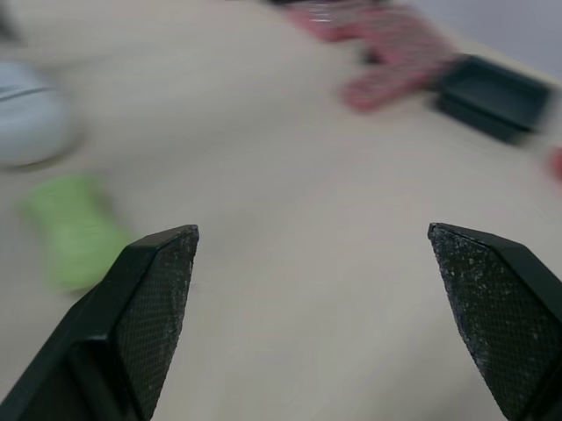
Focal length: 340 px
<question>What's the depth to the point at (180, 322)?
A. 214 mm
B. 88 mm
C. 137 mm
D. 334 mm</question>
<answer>B</answer>
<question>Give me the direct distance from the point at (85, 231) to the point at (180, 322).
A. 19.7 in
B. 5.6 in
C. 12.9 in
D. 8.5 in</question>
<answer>B</answer>
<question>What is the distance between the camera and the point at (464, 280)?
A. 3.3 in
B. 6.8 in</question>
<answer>A</answer>
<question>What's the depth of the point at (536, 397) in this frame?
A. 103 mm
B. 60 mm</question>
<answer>B</answer>
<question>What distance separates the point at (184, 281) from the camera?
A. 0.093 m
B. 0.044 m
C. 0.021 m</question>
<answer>A</answer>
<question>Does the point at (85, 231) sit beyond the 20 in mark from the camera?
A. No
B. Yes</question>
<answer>A</answer>
